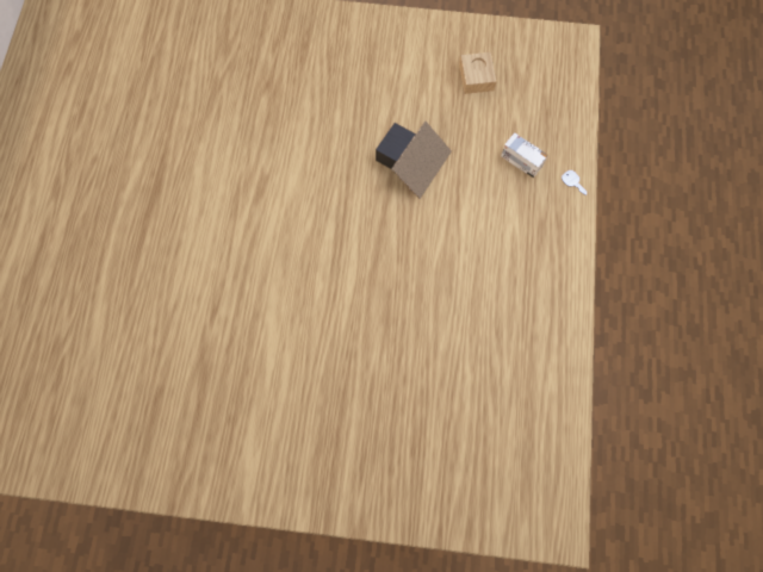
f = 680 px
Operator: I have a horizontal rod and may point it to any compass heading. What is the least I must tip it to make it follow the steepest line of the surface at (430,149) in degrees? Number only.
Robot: 41
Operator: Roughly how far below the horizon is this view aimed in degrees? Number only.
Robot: 72
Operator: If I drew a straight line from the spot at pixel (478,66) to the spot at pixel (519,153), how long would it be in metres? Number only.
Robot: 0.19
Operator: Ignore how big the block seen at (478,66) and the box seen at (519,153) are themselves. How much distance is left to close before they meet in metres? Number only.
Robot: 0.11
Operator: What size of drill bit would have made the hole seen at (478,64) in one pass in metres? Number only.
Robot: 0.03
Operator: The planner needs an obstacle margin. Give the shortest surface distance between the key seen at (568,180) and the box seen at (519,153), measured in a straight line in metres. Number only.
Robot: 0.04
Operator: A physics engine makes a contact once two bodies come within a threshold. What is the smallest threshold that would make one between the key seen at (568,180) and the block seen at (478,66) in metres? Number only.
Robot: 0.20
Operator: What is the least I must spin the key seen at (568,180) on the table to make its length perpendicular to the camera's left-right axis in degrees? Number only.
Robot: 37
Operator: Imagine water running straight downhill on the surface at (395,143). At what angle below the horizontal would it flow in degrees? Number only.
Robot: 0
